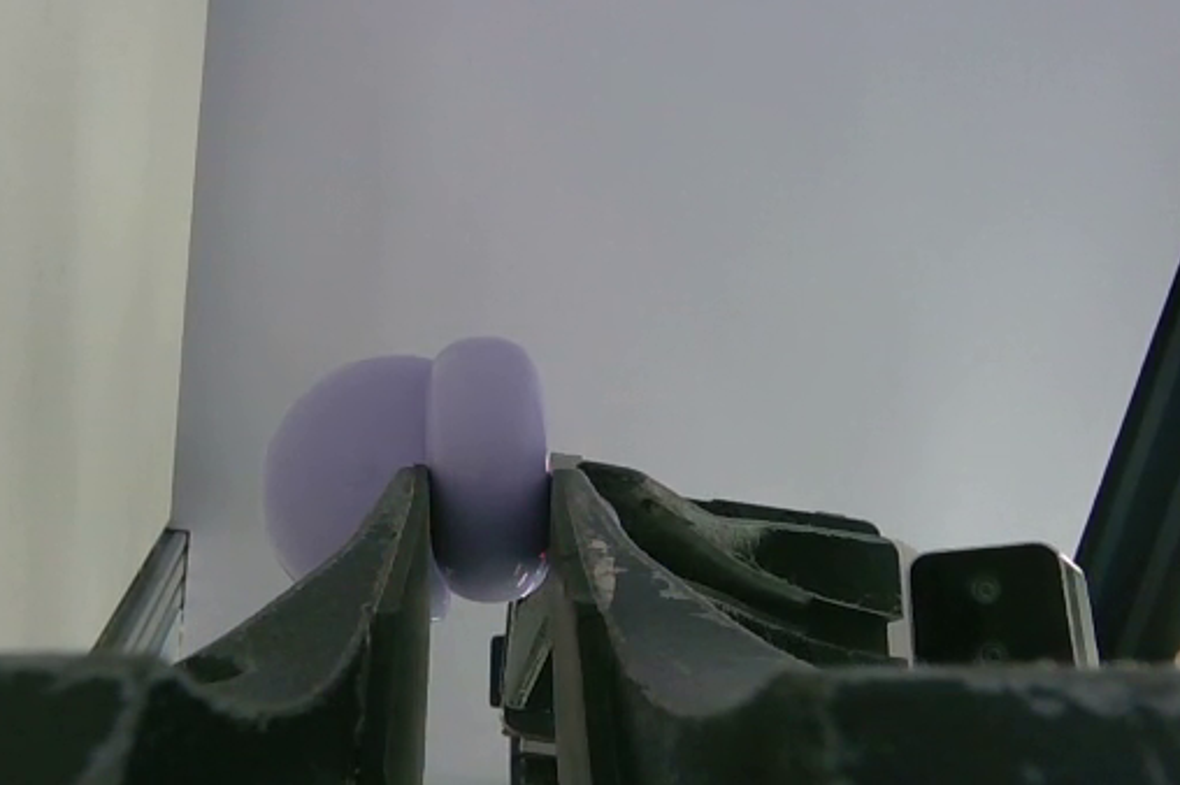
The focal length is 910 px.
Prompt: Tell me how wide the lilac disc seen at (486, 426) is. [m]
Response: 0.018 meters wide.

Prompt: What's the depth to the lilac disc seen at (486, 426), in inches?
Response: The depth is 5.5 inches.

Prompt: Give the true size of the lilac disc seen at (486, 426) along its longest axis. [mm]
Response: close to 42 millimeters

